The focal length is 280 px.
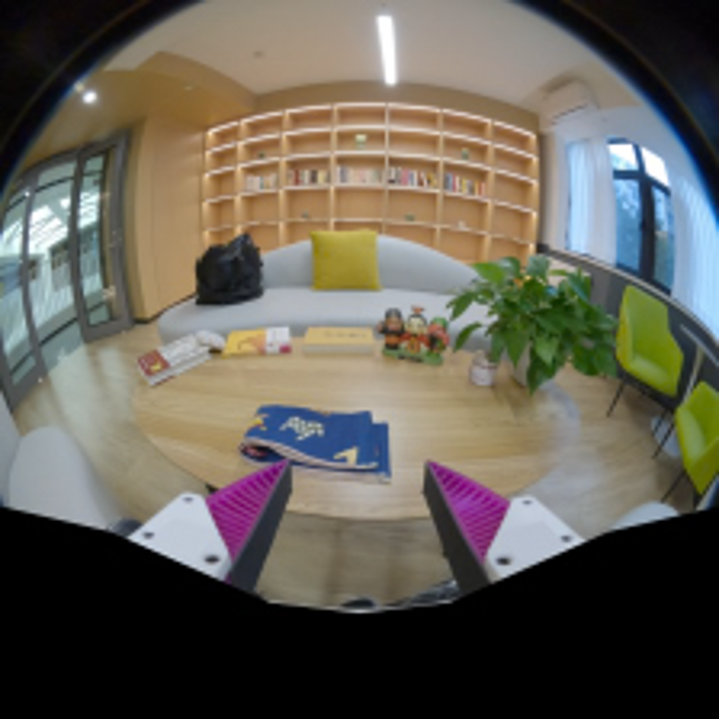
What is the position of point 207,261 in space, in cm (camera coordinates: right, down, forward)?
(-75.2, -47.6, 117.4)

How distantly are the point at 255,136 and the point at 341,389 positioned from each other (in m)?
3.205

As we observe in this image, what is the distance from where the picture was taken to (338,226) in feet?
9.467

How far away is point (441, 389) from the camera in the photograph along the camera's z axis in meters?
0.647

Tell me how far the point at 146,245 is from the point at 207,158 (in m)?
1.314

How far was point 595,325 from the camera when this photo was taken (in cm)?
42.3

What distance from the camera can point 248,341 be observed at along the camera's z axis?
2.596 ft

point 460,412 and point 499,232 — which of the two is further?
point 499,232

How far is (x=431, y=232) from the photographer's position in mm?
2846

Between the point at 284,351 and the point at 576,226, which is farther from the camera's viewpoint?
the point at 576,226

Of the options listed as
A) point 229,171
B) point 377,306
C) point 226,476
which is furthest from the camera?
point 229,171

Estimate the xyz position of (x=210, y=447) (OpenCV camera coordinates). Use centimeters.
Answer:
(-27.3, 16.3, 44.2)

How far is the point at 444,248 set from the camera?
9.607 ft

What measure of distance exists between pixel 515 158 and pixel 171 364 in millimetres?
3720

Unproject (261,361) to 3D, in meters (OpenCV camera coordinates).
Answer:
(-0.267, 0.007, 0.731)

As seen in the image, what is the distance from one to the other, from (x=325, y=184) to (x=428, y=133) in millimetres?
1261

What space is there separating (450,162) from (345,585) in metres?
3.328

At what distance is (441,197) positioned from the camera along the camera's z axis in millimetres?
2528

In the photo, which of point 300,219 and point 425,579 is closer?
point 425,579

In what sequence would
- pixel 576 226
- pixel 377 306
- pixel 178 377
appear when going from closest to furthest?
pixel 178 377 < pixel 377 306 < pixel 576 226

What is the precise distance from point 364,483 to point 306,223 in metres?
3.100

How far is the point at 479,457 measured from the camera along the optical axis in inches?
18.01

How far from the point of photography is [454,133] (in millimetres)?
2179
